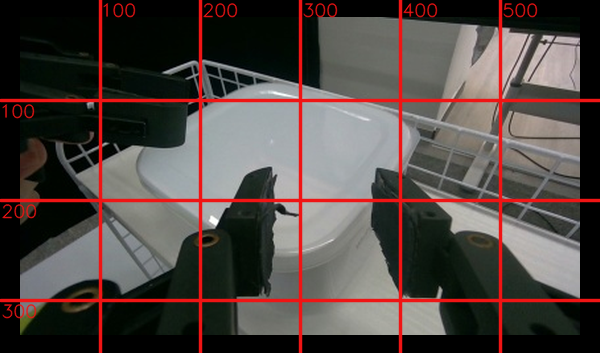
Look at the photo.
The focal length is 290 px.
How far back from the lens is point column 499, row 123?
Roughly 1.40 metres.
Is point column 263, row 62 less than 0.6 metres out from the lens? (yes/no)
No.
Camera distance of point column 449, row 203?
Roughly 0.20 metres.
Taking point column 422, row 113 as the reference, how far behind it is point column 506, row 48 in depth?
Roughly 1.01 metres.
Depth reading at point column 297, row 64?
Roughly 1.42 metres.
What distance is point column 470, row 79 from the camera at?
Roughly 2.20 metres.
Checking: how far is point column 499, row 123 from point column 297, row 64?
Roughly 1.03 metres.
